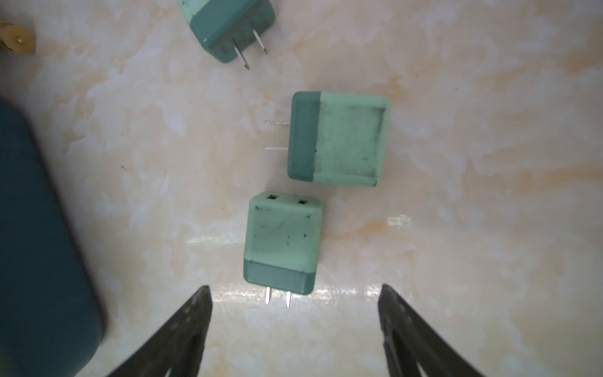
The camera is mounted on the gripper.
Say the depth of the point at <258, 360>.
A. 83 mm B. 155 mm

B

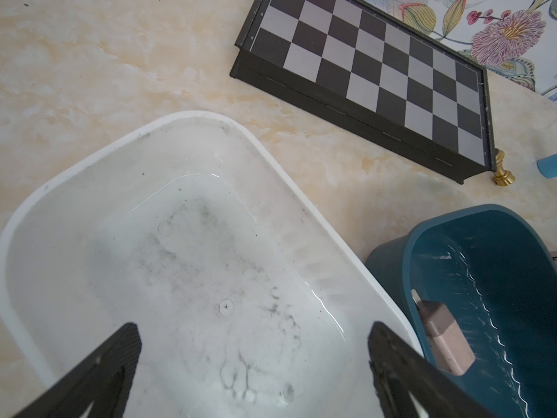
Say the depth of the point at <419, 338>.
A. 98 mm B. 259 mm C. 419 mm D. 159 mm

D

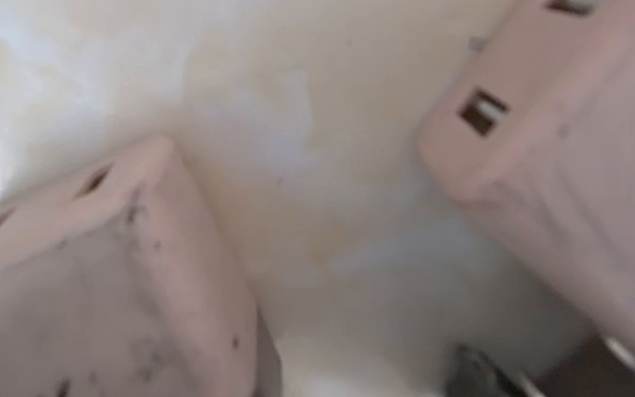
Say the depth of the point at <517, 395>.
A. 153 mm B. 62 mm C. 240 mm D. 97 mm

D

